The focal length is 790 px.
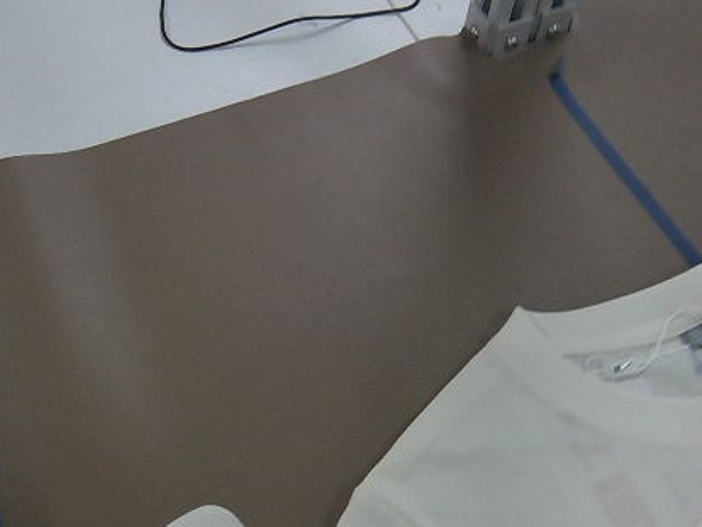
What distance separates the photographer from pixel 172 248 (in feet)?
1.464

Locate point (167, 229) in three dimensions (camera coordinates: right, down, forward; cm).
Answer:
(-10.7, -2.0, 45.3)

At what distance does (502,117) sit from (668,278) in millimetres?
145

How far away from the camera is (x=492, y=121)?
519 mm

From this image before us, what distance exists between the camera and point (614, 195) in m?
0.491

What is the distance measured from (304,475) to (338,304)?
0.100 metres

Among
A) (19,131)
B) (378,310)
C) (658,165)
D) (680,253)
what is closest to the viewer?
(378,310)

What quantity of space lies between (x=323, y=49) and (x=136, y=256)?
342 millimetres

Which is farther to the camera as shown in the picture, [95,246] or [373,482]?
[95,246]

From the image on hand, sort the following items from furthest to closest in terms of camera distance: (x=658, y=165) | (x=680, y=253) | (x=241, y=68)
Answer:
(x=241, y=68), (x=658, y=165), (x=680, y=253)

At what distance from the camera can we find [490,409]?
401 millimetres

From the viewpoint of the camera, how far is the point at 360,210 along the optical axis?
0.471 meters

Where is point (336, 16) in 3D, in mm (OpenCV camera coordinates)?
(-14, -225, 737)

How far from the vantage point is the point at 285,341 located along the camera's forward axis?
417mm

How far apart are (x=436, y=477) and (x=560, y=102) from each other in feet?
0.899

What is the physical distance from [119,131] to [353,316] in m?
0.314

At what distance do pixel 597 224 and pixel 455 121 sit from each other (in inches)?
4.36

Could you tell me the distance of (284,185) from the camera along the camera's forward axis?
0.478 meters

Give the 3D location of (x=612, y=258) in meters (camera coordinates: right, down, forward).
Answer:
(0.148, -0.002, 0.463)

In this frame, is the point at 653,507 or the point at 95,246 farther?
the point at 95,246

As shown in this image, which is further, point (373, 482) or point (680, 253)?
point (680, 253)

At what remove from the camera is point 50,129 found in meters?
0.634

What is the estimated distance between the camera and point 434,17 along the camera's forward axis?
74.0 cm
